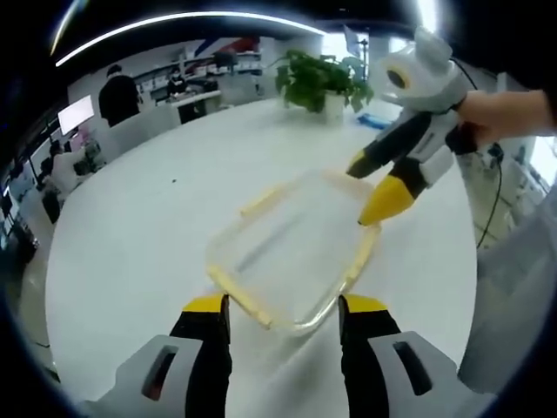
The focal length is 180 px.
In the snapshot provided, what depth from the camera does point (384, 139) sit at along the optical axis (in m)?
0.179

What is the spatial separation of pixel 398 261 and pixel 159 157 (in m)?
0.669

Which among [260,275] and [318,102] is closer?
[260,275]

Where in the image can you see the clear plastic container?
(291, 261)

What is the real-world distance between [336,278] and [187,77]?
4.474 metres

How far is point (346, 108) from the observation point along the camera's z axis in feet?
2.811

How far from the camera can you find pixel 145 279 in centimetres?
18.3

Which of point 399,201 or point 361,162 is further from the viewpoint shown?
point 361,162

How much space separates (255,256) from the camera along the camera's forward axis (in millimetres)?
192

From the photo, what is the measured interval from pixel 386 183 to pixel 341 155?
0.988ft

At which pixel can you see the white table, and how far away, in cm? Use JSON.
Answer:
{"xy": [140, 235], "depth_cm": 24.1}

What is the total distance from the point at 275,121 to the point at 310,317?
664 mm

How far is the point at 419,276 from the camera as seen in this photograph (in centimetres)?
17.3

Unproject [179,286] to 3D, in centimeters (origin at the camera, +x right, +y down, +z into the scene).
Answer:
(-12.4, 9.0, 18.2)

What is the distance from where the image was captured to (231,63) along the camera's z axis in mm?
2720

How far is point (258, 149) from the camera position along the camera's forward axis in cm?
44.4

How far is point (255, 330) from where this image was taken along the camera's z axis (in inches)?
5.87

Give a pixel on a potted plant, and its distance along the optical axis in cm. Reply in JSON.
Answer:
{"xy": [320, 80], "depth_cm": 48.2}

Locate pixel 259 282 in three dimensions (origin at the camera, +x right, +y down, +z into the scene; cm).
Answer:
(-2.3, 6.9, 16.7)
